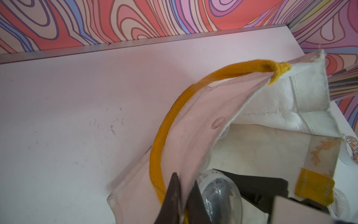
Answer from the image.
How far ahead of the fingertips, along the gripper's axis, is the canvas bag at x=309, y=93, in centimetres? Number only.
9.1
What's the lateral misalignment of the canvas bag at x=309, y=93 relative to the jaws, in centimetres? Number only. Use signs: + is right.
16.9
